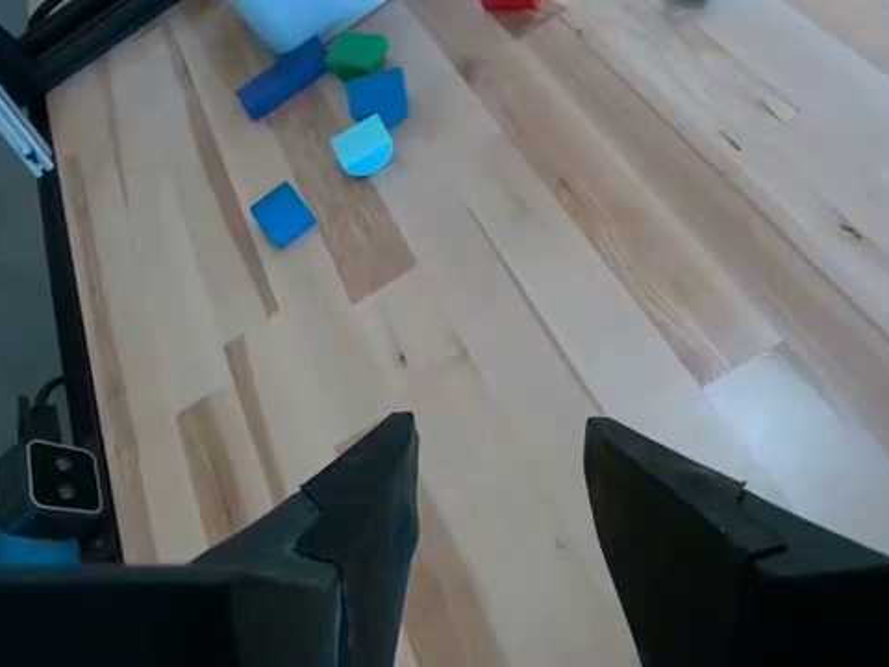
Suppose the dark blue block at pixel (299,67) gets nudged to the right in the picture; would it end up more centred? Yes.
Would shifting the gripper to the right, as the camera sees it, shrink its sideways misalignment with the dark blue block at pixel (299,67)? No.
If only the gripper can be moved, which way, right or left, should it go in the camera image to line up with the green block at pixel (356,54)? Left.
